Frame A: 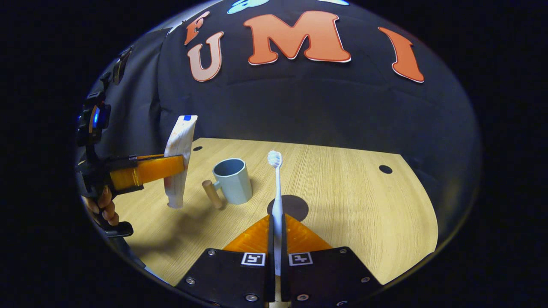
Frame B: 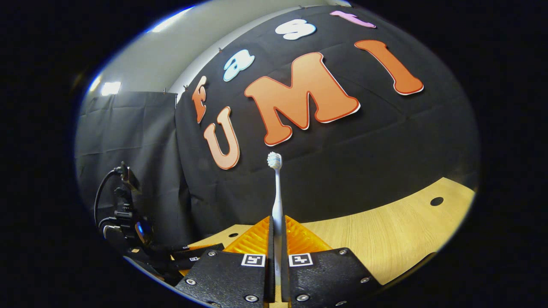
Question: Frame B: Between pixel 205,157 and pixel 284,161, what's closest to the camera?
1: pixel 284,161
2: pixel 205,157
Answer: 1

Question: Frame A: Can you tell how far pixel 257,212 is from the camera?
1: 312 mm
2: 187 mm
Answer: 1

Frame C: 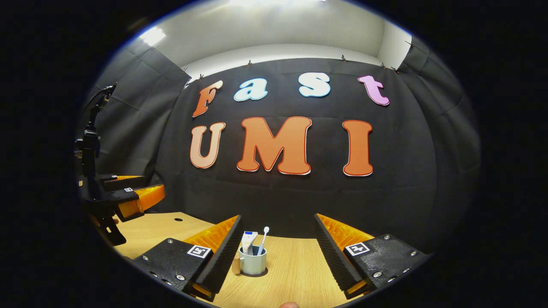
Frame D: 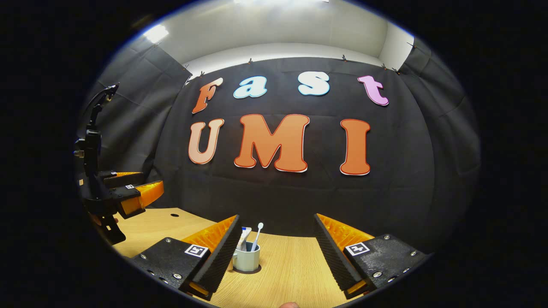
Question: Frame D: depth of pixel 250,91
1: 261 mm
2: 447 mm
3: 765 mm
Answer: 3

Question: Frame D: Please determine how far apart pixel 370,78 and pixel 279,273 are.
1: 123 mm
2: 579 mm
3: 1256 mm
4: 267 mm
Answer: 3

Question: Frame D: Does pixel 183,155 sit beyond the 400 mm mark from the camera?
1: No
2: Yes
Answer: 2

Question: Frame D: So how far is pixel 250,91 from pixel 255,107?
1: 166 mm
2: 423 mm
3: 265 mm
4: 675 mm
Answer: 1

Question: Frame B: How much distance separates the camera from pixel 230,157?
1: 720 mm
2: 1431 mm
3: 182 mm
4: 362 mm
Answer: 1

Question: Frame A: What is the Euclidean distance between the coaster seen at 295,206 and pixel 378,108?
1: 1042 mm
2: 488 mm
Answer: 2

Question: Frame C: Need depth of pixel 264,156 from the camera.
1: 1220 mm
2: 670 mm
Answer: 2

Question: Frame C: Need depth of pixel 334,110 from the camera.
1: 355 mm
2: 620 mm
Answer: 2

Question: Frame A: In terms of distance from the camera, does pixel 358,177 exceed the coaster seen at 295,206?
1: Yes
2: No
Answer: 1

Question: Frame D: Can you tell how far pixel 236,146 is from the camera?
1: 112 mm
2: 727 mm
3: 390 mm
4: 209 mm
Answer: 2

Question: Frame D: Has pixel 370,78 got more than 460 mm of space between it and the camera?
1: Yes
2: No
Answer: 1

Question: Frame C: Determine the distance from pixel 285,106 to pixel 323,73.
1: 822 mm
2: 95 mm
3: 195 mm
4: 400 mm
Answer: 4

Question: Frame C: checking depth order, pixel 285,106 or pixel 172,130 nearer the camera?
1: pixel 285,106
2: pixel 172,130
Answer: 1

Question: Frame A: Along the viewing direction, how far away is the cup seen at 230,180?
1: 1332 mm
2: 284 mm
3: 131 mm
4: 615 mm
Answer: 2

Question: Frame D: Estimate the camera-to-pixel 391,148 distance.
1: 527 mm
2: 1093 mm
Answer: 1

